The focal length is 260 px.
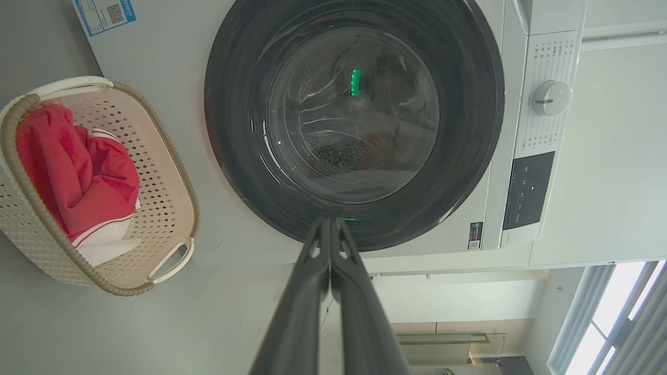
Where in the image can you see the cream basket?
[167, 192]

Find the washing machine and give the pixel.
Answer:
(172,62)

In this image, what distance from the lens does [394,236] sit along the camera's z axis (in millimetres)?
438

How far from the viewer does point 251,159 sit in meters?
0.429

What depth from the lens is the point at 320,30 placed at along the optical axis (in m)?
0.364

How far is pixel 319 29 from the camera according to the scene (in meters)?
0.364
